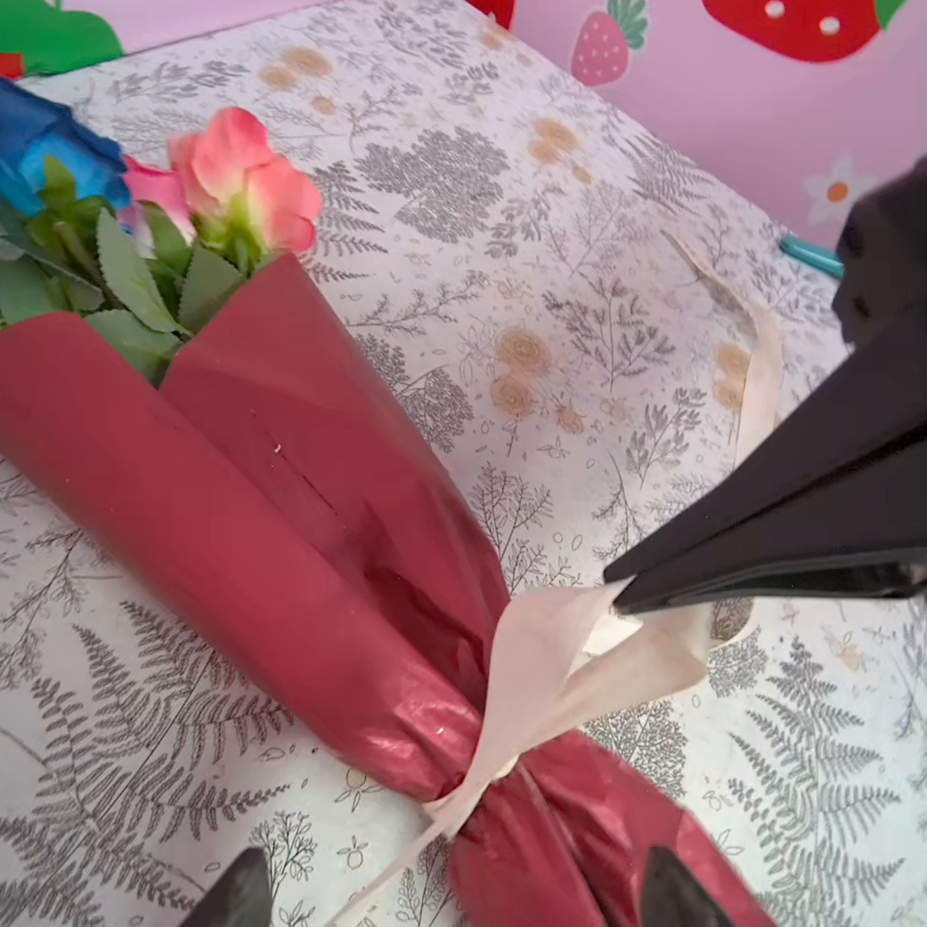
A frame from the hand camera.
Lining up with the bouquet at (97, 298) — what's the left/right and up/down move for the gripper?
Adjust 0.16 m left and 0.06 m up.

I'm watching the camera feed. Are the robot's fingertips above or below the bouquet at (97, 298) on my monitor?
The robot's fingertips appear below the bouquet at (97, 298) in the picture.

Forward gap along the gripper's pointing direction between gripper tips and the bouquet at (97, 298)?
That'd be 0.22 m.

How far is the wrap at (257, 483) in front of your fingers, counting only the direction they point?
Still 0.16 m.

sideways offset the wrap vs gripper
Approximately 0.08 m left.

